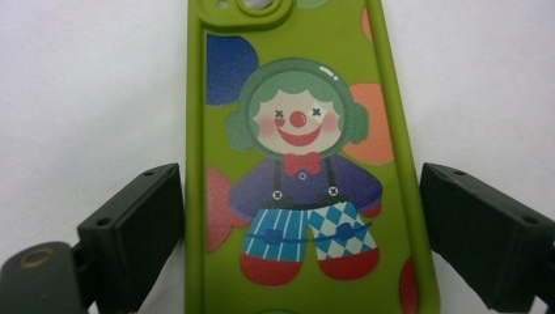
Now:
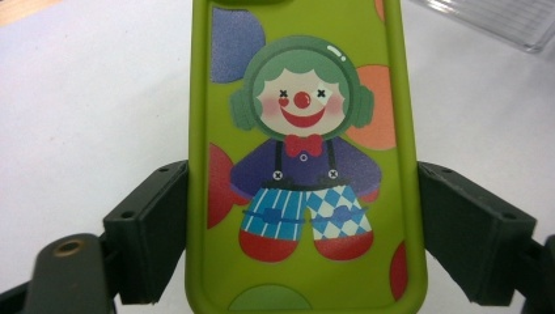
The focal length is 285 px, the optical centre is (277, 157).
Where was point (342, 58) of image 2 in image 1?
moved
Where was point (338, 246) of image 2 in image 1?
moved
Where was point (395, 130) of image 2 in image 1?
moved
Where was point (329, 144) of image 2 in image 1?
moved
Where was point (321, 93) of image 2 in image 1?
moved
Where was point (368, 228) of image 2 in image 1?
moved
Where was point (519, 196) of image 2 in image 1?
out of view
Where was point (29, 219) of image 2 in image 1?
out of view
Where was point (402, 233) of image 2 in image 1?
moved
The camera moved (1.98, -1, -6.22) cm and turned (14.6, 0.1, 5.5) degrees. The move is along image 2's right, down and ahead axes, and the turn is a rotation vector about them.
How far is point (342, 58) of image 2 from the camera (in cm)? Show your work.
Match in image 1: it moved, so can't triangulate
Depth by eye ≈ 9.1 cm
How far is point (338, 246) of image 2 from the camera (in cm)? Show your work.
Match in image 1: it moved, so can't triangulate
Depth by eye ≈ 8.3 cm
